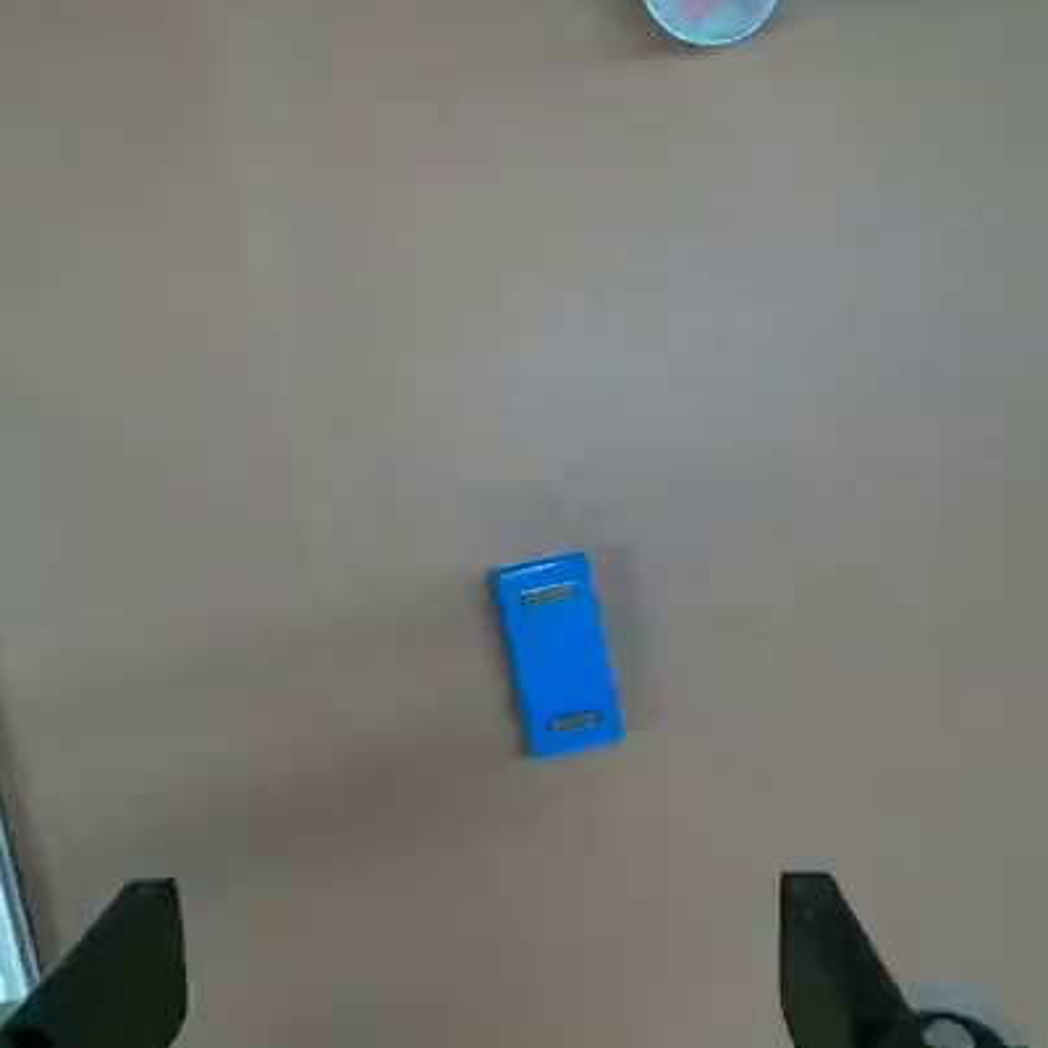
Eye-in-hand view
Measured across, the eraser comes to 5.7 centimetres.
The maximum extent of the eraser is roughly 11.0 centimetres.
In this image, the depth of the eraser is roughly 55.6 centimetres.
